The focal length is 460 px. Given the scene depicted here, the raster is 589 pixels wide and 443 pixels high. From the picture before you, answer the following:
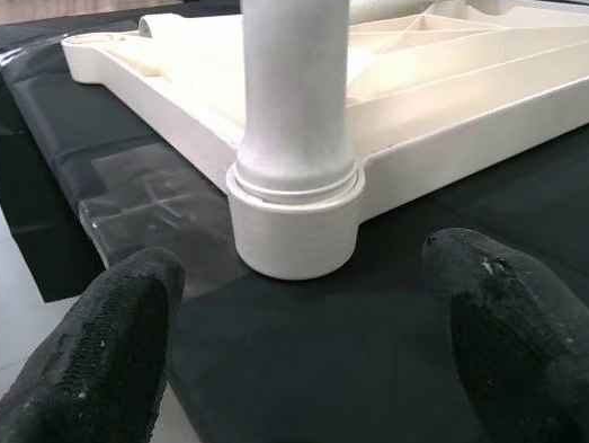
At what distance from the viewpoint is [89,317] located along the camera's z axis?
0.07m

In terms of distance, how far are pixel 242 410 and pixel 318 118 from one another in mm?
105

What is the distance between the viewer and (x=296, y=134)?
0.17 m

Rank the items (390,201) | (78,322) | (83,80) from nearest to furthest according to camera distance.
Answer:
1. (78,322)
2. (390,201)
3. (83,80)

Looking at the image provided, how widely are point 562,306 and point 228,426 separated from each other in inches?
4.47

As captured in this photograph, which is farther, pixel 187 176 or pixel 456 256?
pixel 187 176

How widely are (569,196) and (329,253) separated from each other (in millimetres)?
154

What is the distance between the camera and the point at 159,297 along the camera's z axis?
0.277 feet

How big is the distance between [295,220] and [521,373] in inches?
4.74

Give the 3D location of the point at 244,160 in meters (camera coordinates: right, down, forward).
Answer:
(-0.020, -0.024, 0.184)

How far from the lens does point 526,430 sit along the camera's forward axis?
0.224ft

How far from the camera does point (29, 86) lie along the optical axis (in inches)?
17.80

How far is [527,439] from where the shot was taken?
69mm

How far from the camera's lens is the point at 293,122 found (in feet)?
0.55

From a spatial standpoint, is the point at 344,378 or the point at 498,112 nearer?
the point at 344,378

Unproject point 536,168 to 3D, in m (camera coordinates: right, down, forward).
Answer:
(0.147, -0.032, 0.283)

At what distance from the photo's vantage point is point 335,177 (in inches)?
7.13

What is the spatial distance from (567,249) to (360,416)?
0.455 ft

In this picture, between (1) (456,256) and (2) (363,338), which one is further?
(2) (363,338)

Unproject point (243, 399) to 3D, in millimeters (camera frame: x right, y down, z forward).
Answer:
(-17, 61, 157)

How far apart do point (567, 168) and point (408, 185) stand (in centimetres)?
12.0

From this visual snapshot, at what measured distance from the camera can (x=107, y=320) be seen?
0.07 meters

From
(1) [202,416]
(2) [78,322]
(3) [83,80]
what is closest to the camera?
(2) [78,322]
